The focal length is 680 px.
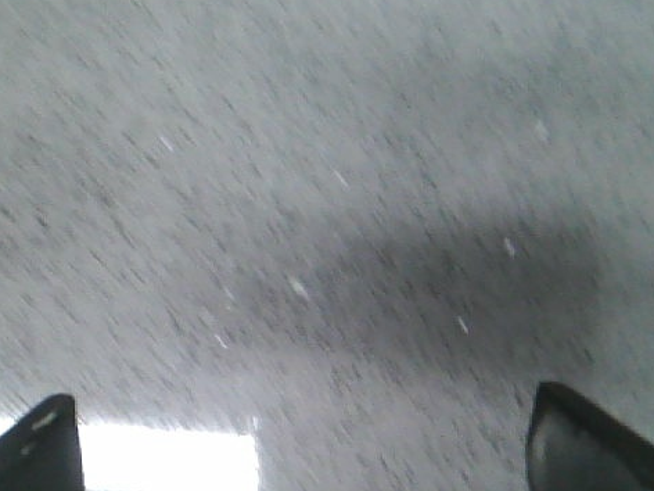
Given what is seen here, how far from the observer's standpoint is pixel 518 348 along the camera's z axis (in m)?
0.27

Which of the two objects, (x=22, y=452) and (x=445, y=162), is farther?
(x=445, y=162)

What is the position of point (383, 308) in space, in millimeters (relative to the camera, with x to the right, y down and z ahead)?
(22, 25, 272)

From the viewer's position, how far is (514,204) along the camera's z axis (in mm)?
279

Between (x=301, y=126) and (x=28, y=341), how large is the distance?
13.7 cm

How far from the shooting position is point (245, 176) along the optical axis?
0.27 metres

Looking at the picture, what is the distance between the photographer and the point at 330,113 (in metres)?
0.28

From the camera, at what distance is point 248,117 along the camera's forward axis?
0.28m

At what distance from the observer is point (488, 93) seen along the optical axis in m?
0.28

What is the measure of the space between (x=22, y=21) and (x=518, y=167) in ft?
0.68

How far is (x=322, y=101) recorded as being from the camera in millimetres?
279

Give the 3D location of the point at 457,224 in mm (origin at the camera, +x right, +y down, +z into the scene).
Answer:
(53, -9, 277)

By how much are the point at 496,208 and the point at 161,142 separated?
0.451ft

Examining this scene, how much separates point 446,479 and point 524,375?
0.05 meters

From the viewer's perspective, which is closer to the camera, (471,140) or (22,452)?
(22,452)

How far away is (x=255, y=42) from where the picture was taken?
279 millimetres

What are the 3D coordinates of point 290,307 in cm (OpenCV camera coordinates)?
(-1.5, 2.4, 27.0)

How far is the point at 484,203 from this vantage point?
0.28 metres

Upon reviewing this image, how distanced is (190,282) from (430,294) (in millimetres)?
95
